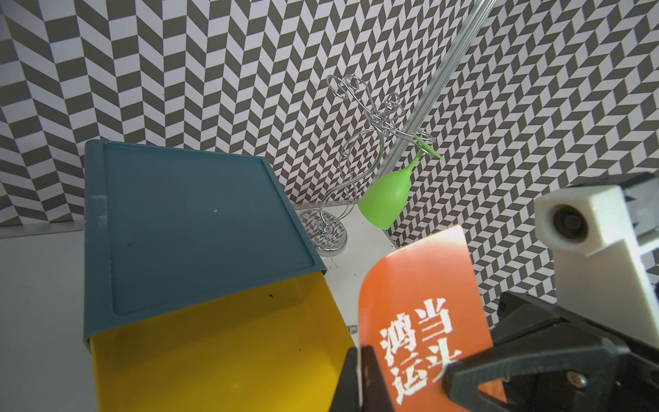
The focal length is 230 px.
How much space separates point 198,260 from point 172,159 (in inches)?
5.58

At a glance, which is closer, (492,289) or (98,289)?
(98,289)

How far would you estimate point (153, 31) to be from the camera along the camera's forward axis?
1.012ft

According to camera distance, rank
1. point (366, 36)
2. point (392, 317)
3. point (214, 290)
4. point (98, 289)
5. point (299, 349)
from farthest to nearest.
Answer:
point (366, 36)
point (299, 349)
point (214, 290)
point (98, 289)
point (392, 317)

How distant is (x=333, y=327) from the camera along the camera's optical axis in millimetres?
277

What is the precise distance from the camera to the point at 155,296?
0.182 metres

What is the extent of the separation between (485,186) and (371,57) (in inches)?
17.08

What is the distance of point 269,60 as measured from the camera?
41.4 centimetres

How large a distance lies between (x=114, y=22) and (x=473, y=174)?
0.760 metres

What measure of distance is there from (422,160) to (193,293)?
0.728 meters

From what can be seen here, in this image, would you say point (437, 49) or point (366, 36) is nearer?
point (366, 36)

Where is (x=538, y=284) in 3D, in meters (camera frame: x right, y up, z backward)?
(0.489, -0.160, -0.576)

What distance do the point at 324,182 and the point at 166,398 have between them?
60.1 cm

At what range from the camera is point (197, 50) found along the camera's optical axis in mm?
348

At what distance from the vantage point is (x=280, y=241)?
27.8 cm

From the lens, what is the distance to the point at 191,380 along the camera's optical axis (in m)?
0.218

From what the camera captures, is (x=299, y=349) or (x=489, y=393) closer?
(x=489, y=393)

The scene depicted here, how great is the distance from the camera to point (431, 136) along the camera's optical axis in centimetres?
72.9

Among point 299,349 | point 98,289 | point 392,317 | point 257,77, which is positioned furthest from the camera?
point 257,77

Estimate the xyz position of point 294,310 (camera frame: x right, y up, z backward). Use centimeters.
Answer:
(-6.3, -11.7, -30.2)

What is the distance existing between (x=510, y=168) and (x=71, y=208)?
915 millimetres

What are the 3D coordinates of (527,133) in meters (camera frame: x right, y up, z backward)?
(0.447, 0.189, -0.558)

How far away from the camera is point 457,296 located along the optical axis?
11.4cm
